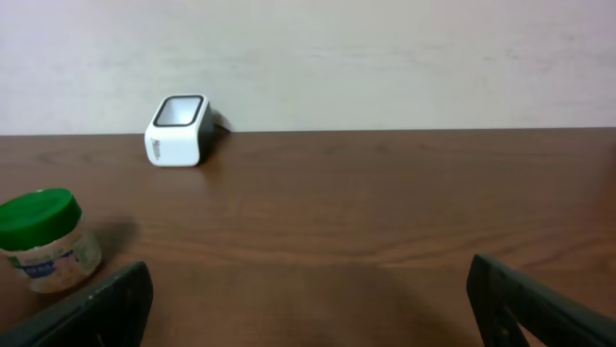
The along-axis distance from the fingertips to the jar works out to 0.15 meters.
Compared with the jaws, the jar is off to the left.
